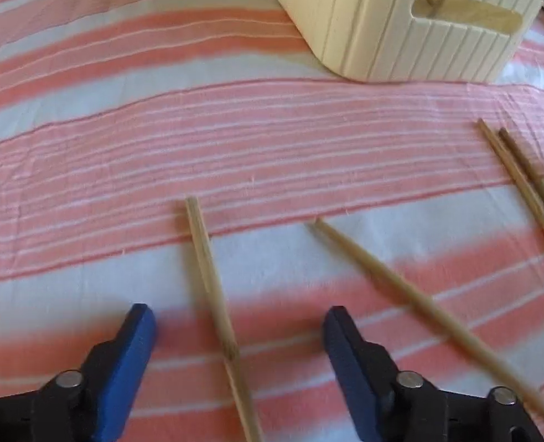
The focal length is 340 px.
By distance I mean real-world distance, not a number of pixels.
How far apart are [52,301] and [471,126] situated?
0.237 metres

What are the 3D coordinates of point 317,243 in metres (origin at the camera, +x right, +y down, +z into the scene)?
(0.018, 0.009, 0.135)

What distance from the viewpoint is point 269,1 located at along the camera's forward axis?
8.32 inches

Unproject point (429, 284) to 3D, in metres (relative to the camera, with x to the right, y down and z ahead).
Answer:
(0.067, 0.026, 0.132)

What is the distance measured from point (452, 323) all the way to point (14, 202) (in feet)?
0.667

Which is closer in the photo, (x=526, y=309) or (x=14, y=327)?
(x=14, y=327)

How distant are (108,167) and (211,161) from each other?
4.7 cm

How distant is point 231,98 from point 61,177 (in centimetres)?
9.1

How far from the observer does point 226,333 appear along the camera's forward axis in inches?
4.58

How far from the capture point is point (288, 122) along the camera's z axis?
16.0 cm

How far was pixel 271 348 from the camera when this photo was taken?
0.380 feet

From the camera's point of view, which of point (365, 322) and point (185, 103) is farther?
point (185, 103)

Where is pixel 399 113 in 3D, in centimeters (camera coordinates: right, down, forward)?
(7.0, -5.8, 17.1)

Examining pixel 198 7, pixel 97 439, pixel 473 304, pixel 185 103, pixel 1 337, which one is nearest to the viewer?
pixel 97 439

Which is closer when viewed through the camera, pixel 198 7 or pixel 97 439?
pixel 97 439

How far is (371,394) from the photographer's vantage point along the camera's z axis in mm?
71

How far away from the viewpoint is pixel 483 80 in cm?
19.7

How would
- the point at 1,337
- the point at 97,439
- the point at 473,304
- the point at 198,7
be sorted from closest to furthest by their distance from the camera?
the point at 97,439
the point at 1,337
the point at 473,304
the point at 198,7

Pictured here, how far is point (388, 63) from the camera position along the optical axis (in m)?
0.169

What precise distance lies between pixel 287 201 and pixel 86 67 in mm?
144

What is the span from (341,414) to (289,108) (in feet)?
0.452

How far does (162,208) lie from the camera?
134mm

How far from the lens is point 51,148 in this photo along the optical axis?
0.463 ft
